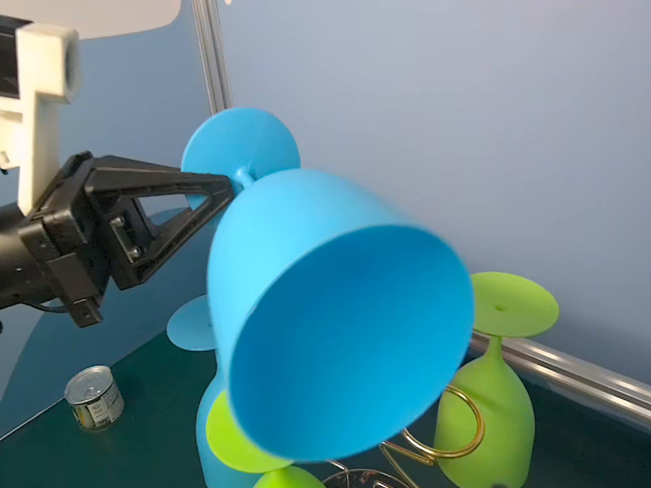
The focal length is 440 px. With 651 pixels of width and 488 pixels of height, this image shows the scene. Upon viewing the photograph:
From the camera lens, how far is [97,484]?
569 mm

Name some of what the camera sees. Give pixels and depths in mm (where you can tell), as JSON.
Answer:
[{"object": "small tin can", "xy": [94, 403], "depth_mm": 626}, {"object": "blue wine glass", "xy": [331, 323]}]

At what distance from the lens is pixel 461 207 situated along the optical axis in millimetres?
664

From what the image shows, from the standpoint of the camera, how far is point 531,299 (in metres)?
0.35

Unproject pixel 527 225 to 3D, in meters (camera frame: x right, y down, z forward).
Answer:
(0.262, -0.021, 0.616)

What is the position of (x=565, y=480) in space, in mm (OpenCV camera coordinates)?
(285, 268, 552)

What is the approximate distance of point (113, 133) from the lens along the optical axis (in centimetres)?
75.1

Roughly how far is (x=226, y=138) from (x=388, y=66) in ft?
1.47

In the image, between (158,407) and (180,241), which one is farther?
(158,407)

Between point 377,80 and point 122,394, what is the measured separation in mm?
633

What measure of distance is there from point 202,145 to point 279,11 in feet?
1.84

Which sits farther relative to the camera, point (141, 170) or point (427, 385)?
point (141, 170)

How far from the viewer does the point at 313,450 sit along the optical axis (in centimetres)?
14.2

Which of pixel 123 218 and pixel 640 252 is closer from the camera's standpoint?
pixel 123 218

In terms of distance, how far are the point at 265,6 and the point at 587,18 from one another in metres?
0.47

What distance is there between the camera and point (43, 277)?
23.1 centimetres

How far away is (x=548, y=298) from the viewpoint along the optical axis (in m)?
0.35

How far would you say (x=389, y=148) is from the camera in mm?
700
